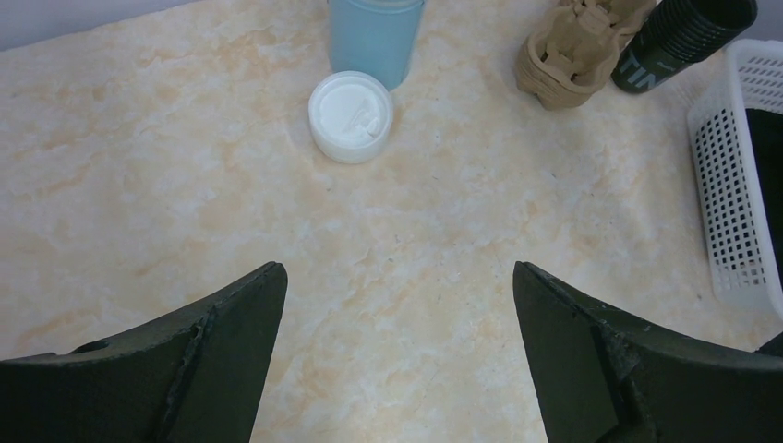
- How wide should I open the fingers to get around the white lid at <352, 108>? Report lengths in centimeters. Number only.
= 9.1
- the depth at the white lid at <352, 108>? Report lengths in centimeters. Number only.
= 44.8
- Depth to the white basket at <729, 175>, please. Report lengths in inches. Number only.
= 18.6
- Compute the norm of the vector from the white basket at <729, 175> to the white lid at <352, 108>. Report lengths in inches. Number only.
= 18.0
